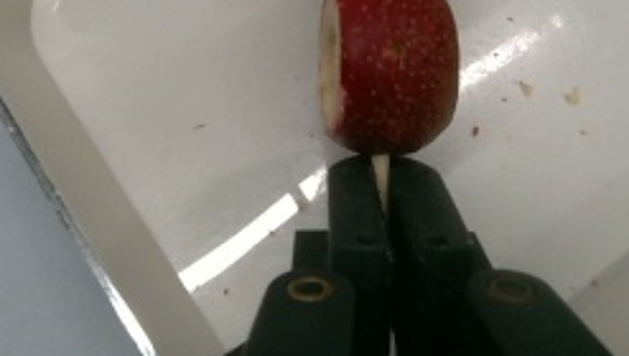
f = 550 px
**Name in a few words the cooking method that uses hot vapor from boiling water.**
Steaming

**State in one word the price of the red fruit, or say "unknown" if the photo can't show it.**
Unknown

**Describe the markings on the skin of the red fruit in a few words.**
Small pale speckles

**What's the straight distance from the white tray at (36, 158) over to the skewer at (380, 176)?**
About 62 mm.

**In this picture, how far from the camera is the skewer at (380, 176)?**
About 93 mm.

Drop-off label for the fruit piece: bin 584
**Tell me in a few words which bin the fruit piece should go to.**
Bin 584

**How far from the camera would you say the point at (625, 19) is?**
Somewhere near 124 mm.

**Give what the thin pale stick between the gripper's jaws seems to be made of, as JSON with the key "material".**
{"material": "wood"}

